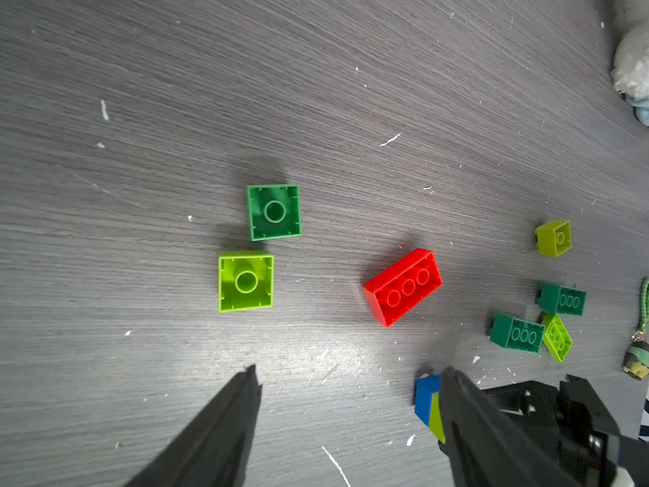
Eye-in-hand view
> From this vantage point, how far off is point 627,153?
370 millimeters
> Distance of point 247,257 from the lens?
169 millimeters
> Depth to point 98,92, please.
154 millimeters
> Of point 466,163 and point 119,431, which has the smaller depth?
point 119,431
